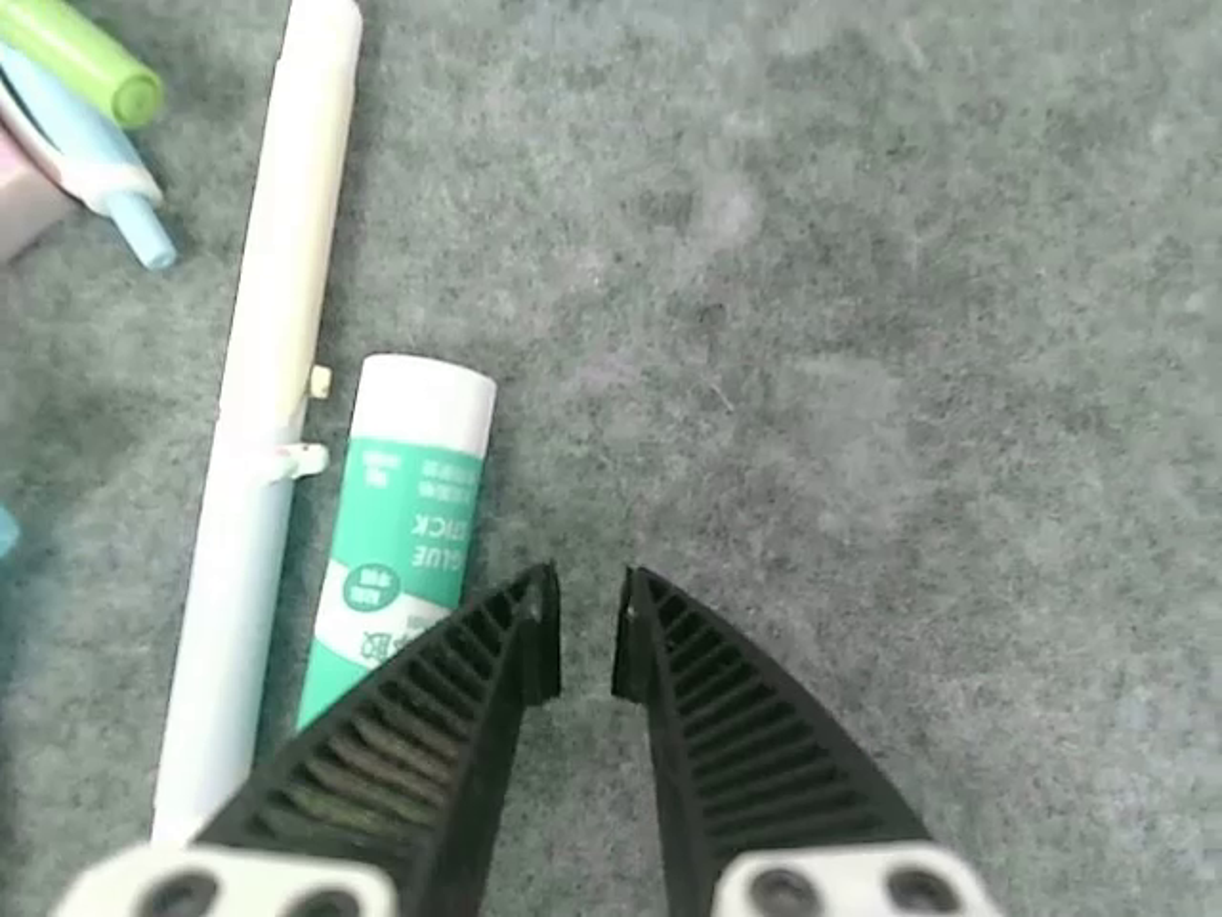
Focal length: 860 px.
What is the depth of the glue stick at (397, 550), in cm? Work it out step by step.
True span ~ 1.9 cm
Edges: (333, 538), (466, 563)
Span in the image = sqrt((466 - 333)**2 + (563 - 538)**2) = 135 px
Depth = focal length * true span / span in the image = 860 * 1.9 / 135 = 12.1 cm
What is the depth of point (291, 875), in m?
0.072
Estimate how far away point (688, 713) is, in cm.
10.3
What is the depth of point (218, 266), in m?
0.138
